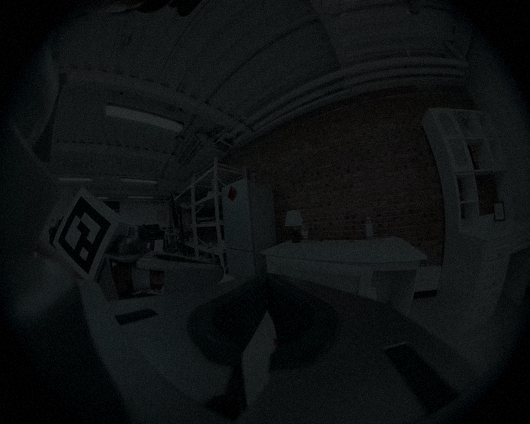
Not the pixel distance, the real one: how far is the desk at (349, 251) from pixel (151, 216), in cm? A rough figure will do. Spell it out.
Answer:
Six hundred thirty-seven centimetres
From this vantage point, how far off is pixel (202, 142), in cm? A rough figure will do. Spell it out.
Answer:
Two hundred twenty-two centimetres
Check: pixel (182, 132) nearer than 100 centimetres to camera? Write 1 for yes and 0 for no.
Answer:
0
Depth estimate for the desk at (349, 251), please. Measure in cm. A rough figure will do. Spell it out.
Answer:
Eighty-three centimetres
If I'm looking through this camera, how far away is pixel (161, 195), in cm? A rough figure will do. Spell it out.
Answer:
Four hundred thirty-nine centimetres
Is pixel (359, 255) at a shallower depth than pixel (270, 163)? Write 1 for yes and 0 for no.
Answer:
1
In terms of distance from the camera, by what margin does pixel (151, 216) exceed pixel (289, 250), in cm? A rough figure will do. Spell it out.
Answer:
Two hundred ninety-nine centimetres
